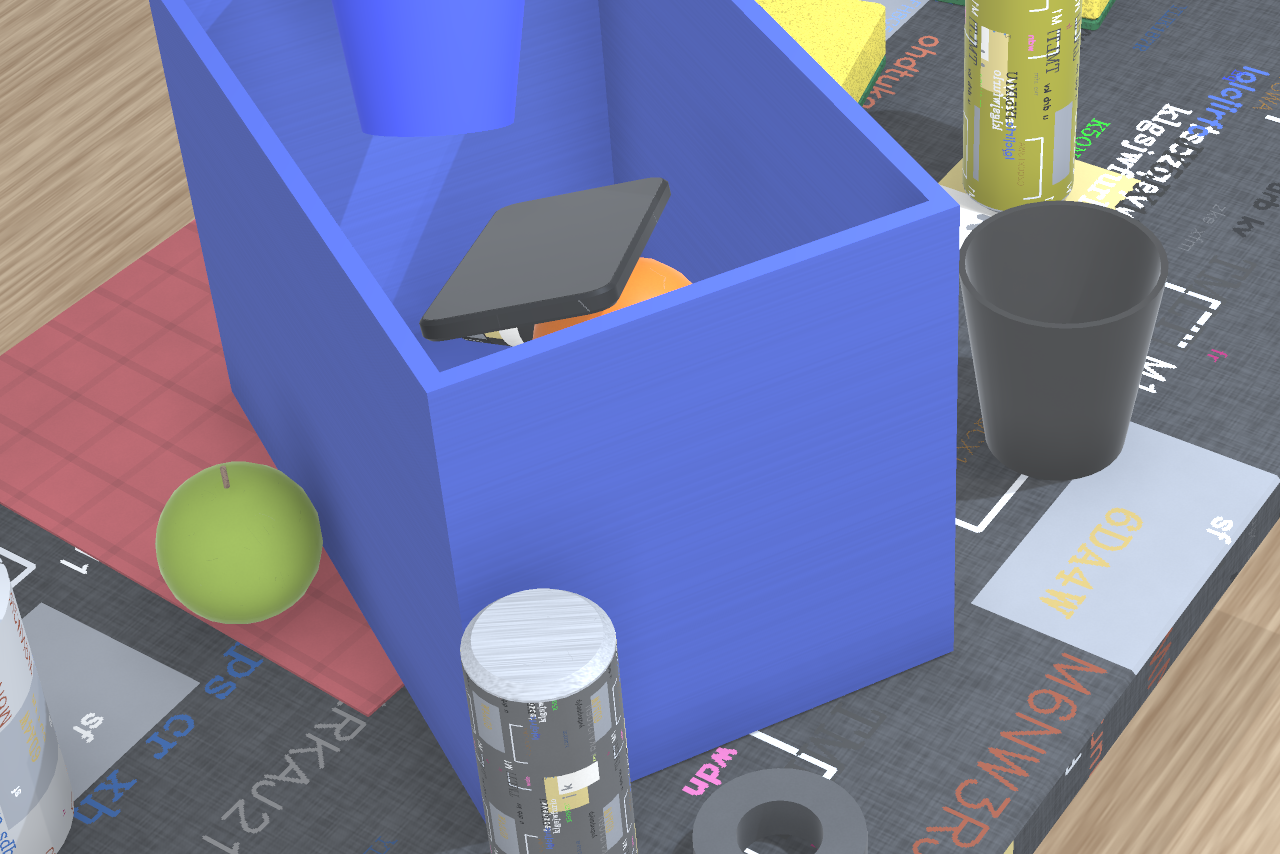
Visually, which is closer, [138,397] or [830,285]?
[830,285]

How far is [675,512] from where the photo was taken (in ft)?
3.21

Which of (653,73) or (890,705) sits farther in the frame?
(653,73)

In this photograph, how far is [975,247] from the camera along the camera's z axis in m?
1.15

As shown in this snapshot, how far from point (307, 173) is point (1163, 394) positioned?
0.39 metres

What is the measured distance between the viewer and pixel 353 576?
1123 millimetres

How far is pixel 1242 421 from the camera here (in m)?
1.19

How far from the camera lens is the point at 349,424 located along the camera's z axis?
1.03 m

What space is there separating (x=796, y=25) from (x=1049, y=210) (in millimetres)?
261

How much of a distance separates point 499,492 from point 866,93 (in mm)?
516

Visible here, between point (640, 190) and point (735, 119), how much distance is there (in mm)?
47

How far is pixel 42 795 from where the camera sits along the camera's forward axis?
3.347 feet

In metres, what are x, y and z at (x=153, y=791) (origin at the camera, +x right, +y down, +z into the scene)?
(-0.189, 0.141, 1.068)

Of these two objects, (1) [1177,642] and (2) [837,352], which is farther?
(1) [1177,642]

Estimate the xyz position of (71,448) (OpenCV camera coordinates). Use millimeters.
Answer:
(-253, 10, 1224)

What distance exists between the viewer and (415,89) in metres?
1.07

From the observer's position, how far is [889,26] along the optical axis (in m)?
1.44

